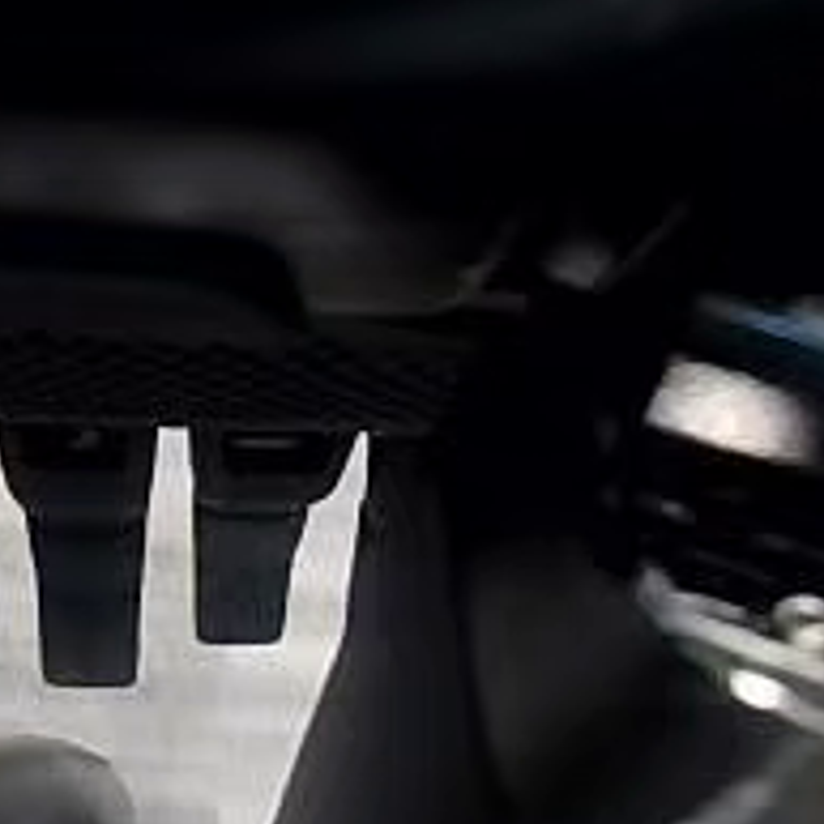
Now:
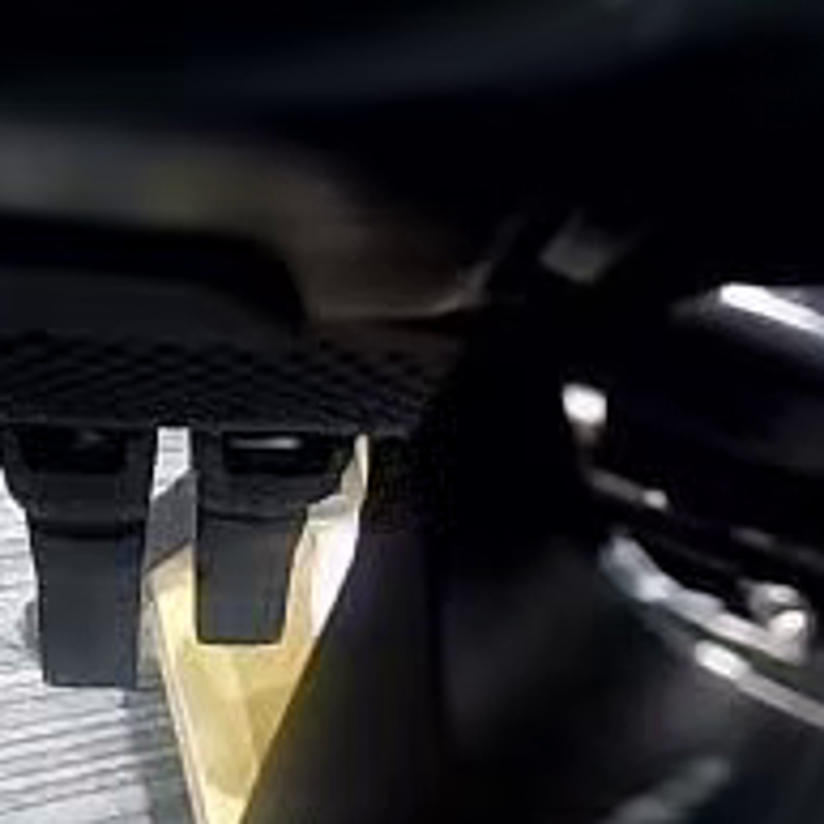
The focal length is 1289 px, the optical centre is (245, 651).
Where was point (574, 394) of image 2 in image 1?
moved
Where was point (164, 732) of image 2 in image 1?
hidden
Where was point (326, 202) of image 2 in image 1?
on the gripper
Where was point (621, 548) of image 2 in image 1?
on the gripper
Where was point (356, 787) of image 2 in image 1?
on the gripper
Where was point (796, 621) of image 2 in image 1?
on the gripper
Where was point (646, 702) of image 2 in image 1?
on the gripper
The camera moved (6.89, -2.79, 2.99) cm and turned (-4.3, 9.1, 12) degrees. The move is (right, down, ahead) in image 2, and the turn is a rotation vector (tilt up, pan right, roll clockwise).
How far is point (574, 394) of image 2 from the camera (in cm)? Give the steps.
Match in image 1: it moved, so can't triangulate
Depth by eye ~ 6.2 cm
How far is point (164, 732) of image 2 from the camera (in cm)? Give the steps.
Match in image 1: hidden, so can't triangulate
Depth by eye ~ 62.9 cm
